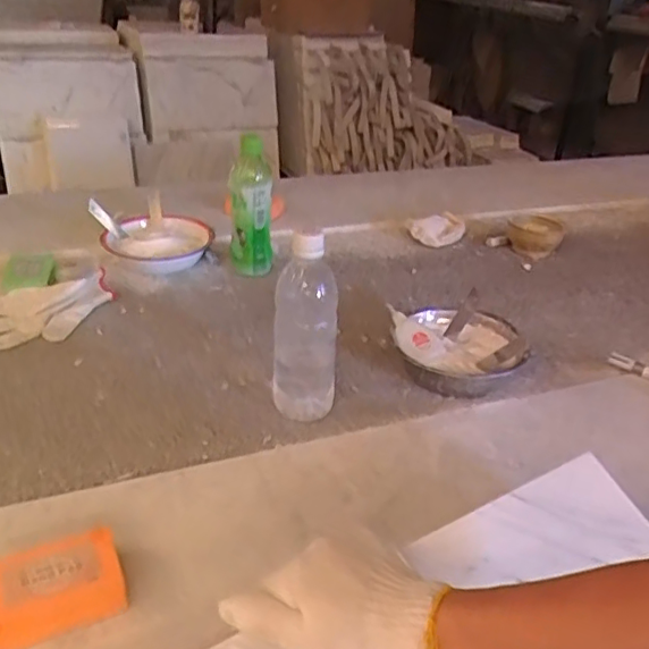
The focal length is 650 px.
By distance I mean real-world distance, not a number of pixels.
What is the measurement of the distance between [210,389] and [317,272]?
0.648 feet

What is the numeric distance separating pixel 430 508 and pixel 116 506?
279 mm

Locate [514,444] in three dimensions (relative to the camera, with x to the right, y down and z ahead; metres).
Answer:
(0.198, 0.125, 0.681)

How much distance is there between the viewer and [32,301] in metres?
0.87

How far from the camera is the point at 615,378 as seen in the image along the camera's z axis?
2.602ft

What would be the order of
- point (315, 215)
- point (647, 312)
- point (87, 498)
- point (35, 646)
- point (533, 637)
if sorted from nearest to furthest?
point (533, 637)
point (35, 646)
point (87, 498)
point (647, 312)
point (315, 215)

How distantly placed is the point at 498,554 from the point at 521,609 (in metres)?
0.12

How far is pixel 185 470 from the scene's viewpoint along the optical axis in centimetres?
61.6

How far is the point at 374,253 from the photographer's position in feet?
3.66

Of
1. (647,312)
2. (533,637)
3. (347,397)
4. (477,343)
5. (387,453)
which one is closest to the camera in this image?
(533,637)

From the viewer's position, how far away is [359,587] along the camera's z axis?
41.4 centimetres

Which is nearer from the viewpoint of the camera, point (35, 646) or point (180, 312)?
point (35, 646)

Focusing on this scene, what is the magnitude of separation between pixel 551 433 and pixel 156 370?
454 millimetres

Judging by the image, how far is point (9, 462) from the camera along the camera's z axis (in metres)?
0.62

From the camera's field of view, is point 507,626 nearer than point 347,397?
Yes

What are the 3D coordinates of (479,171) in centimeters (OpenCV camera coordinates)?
(34.8, -34.3, 146.8)

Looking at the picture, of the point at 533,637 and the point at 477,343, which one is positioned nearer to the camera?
the point at 533,637

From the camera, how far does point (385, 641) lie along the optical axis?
0.39 m

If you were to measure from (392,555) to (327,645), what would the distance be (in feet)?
0.25

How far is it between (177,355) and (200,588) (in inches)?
13.81

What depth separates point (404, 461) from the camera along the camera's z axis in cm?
63.6

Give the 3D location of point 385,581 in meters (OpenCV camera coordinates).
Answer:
(0.039, 0.166, 0.421)

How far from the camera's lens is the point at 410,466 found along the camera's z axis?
0.63 metres
